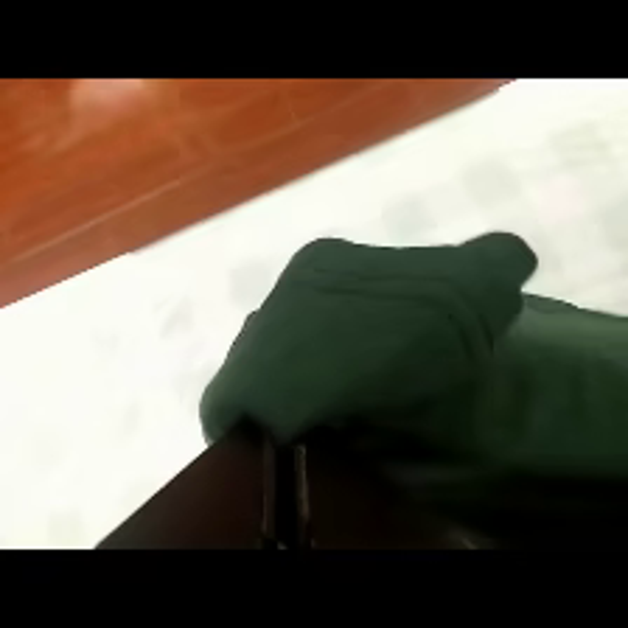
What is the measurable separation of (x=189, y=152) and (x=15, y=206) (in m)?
0.191

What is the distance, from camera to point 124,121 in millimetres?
663

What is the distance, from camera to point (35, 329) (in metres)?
0.668

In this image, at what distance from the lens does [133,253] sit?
0.660 meters

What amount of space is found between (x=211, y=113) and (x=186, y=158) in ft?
0.166

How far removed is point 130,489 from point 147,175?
0.997ft

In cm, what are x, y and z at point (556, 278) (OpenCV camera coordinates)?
(21.3, -3.7, 54.5)

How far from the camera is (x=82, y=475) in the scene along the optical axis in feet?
1.999

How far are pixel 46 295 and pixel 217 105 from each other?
255 mm

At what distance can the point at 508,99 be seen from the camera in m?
0.595

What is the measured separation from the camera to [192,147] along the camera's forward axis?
0.663 meters

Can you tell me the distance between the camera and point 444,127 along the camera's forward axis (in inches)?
23.80

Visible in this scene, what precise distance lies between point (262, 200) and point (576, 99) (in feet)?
0.947

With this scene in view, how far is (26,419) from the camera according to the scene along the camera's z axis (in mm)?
642

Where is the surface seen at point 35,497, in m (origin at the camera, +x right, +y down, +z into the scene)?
(-0.236, 0.158, 0.616)

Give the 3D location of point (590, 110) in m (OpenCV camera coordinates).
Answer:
(0.253, -0.182, 0.572)

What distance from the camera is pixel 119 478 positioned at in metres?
0.599

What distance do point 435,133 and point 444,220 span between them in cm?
8.5
